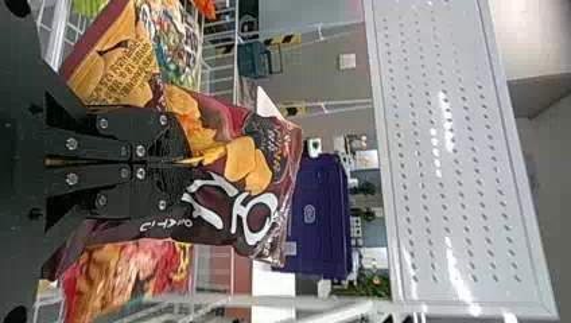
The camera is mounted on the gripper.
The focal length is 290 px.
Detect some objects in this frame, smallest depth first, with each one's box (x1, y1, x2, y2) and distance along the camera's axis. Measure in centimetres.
1. red snack bag: [62, 240, 194, 323], 28.8 cm
2. white perforated metal shelf: [365, 0, 556, 318], 40.8 cm

